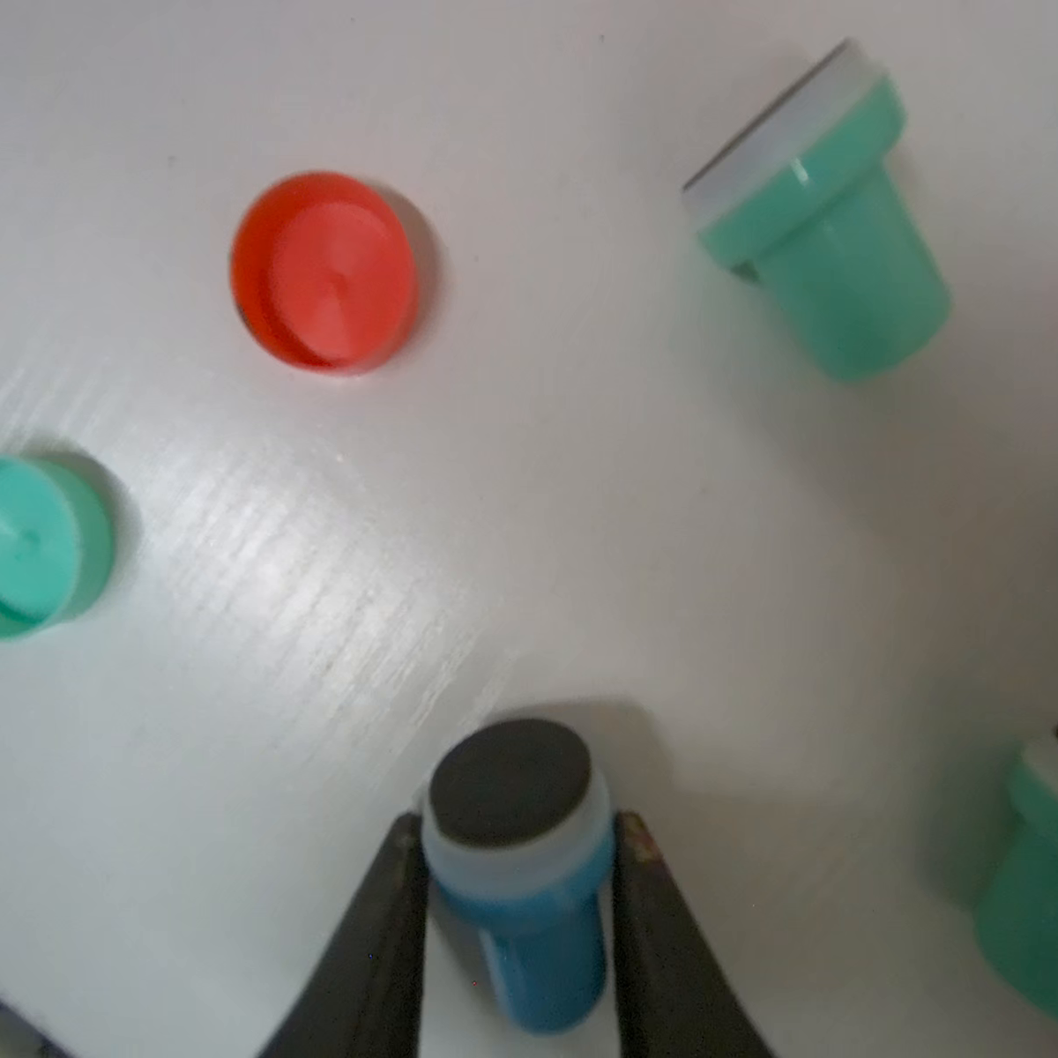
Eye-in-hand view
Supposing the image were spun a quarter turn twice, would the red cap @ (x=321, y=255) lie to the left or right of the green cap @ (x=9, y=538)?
Left.

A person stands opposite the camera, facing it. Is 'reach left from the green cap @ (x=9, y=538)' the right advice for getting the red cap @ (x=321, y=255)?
Yes.

